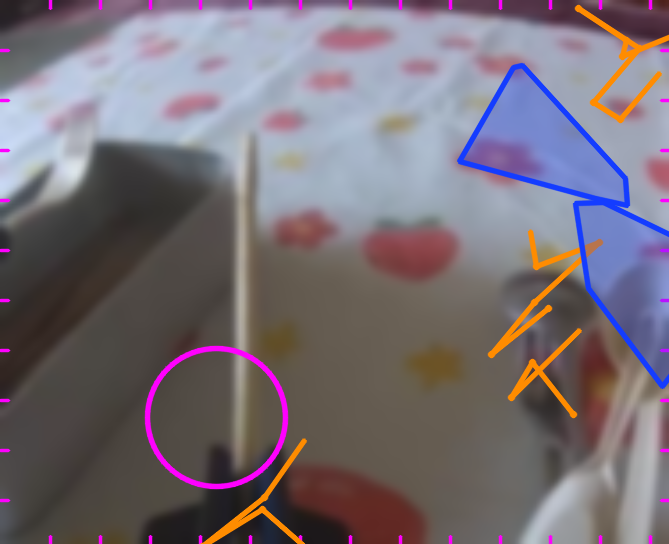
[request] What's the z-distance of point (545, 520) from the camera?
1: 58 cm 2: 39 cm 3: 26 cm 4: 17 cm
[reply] 4
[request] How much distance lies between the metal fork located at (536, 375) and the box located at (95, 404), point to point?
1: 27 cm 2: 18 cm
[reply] 2
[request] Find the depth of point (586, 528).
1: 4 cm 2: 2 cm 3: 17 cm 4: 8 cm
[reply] 3
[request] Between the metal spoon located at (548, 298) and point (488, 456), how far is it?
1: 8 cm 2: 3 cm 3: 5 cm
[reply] 1
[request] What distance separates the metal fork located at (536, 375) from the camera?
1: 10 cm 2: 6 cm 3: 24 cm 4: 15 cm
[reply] 3
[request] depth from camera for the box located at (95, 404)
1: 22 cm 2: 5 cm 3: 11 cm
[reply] 1
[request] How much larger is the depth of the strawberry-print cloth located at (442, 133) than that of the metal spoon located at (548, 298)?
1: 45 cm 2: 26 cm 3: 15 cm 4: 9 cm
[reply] 3
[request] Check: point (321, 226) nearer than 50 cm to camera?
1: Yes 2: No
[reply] 1
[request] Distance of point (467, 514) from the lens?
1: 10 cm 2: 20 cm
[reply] 2
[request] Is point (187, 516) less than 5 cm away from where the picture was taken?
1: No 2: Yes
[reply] 1
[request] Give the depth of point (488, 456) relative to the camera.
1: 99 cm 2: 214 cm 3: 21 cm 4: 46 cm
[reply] 3
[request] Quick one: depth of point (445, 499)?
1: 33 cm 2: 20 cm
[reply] 2
